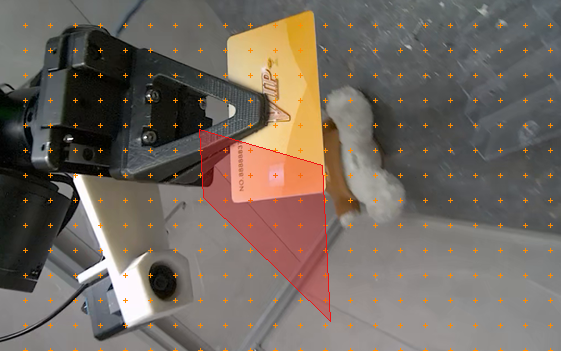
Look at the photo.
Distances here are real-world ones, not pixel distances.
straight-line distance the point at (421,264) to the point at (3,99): 659 millimeters
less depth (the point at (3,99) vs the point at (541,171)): the point at (3,99)
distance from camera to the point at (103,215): 212 millimeters
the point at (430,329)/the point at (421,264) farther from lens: the point at (421,264)
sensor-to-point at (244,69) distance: 199 millimeters
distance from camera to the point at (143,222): 226 millimeters
